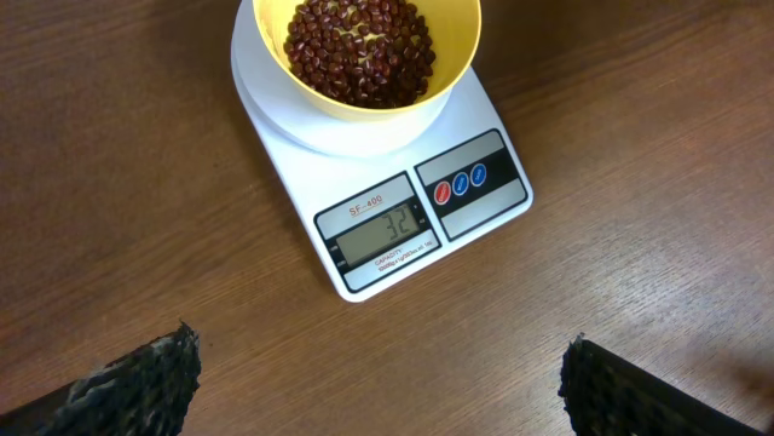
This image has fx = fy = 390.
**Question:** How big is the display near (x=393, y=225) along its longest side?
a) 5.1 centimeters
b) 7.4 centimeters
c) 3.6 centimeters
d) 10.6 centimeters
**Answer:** a) 5.1 centimeters

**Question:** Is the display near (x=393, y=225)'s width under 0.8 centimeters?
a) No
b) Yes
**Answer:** a) No

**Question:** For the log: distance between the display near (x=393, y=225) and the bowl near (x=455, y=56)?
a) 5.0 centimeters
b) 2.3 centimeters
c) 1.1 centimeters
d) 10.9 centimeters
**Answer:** d) 10.9 centimeters

